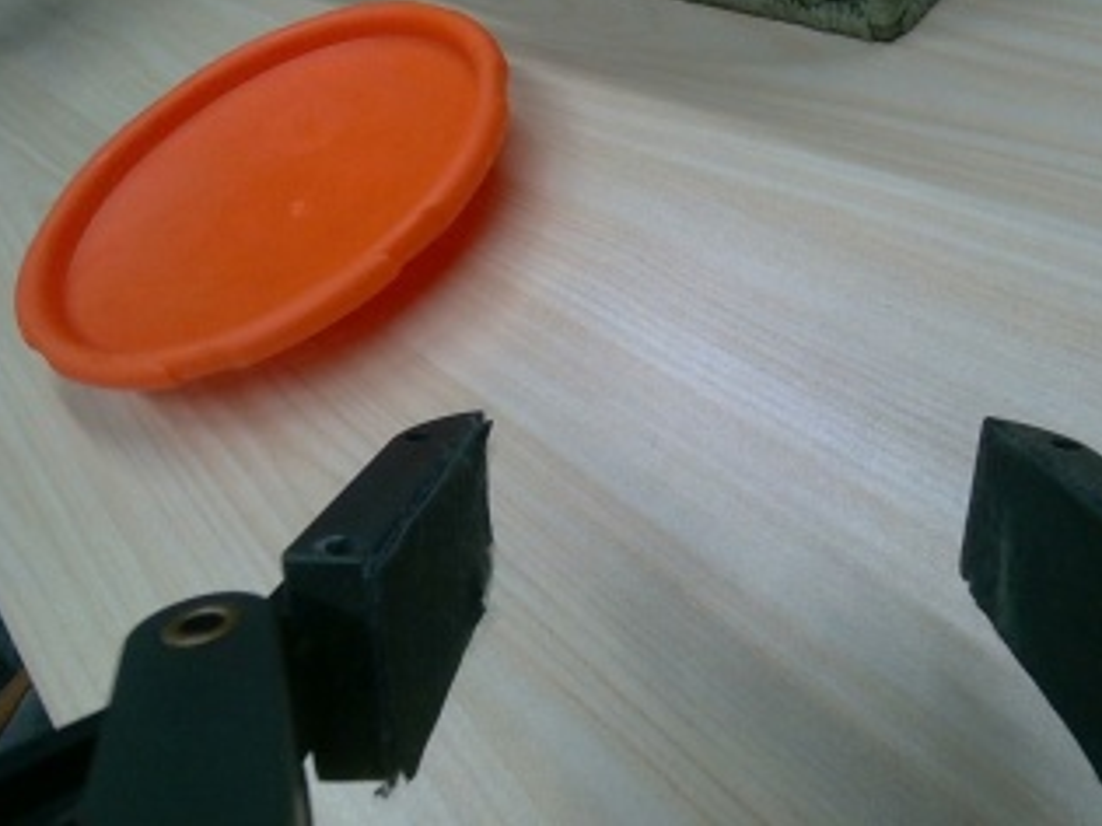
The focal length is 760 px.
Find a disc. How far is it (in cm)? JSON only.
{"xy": [264, 187], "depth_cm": 23.6}
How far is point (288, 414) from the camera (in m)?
0.187
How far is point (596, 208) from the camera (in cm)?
19.9
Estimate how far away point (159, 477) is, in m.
0.187
